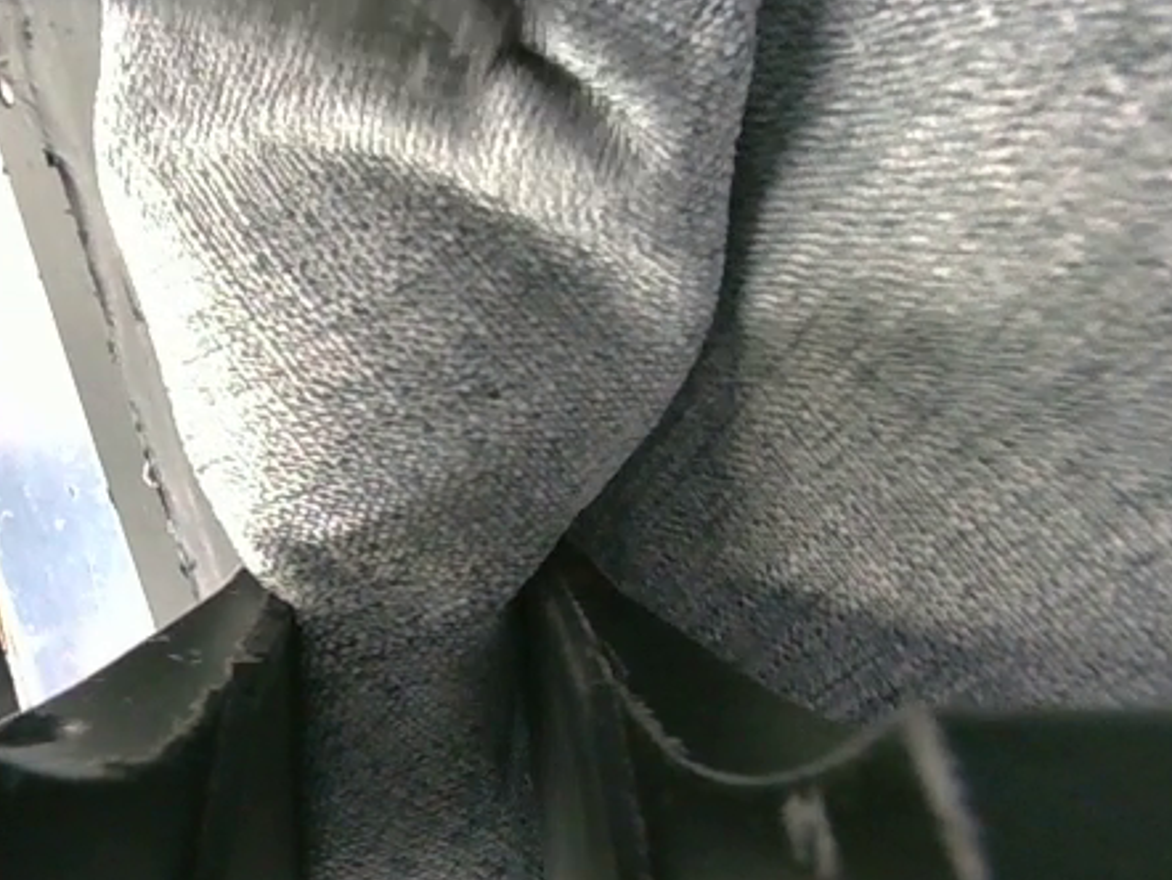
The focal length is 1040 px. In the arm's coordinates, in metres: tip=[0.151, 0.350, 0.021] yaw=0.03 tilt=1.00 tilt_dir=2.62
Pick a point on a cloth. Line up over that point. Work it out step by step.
Cloth: pixel (831, 282)
Spot straight below the gripper: (507, 495)
Gap right in the image ≈ 0.049 m
Gap up in the image ≈ 0.047 m
Image right, in the arm's axes = (cos(yaw), sin(yaw)) = (cos(0.03), sin(0.03)) = (1.000, 0.030)
Image up, in the arm's axes = (-sin(yaw), cos(yaw)) = (-0.030, 1.000)
Move = gap right × image right + gap up × image up = 0.049 × (1.000, 0.030) + 0.047 × (-0.030, 1.000) = (0.048, 0.048) m
Goal = tip + move = (0.151, 0.350) + (0.048, 0.048) = (0.199, 0.398) m
Distance to move = √(0.048² + 0.048²) = 0.068 m
Lined up already (within 0.02 m)? 0.068 ≥ 0.02, so no
